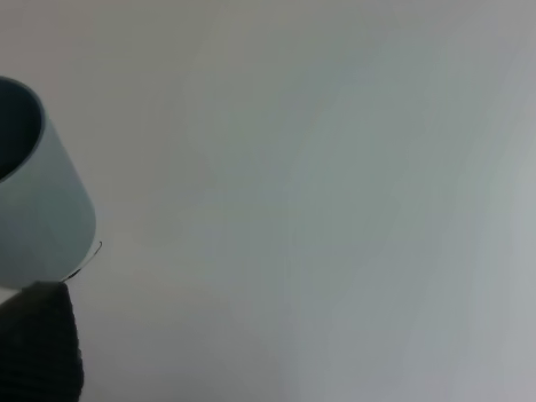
If the image gets a direction arrow showing which way the dull teal-green cup at pixel [25, 201] must move to reach the gripper, does it point right or left?
=> right
Which half of the photo should I crop off to remove the dull teal-green cup at pixel [25, 201], left or right?
=> left
